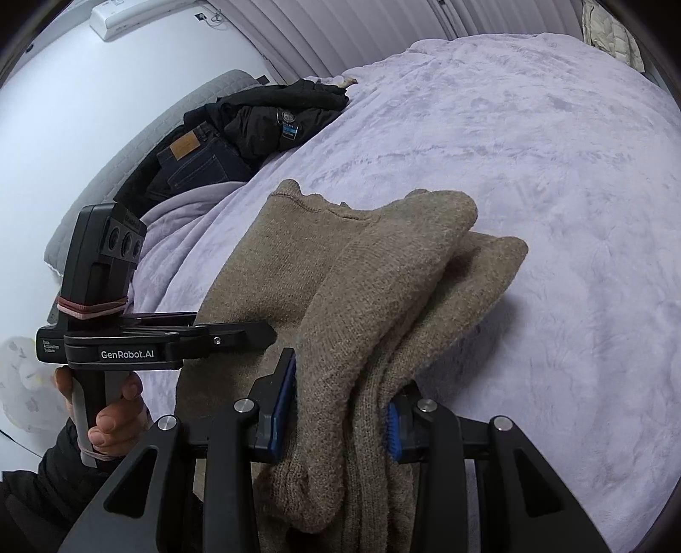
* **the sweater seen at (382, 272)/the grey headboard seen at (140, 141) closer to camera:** the sweater
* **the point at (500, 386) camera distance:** 0.129 m
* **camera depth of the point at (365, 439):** 0.080 m
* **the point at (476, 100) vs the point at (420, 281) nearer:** the point at (420, 281)
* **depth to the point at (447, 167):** 0.280 m
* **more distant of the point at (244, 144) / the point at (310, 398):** the point at (244, 144)
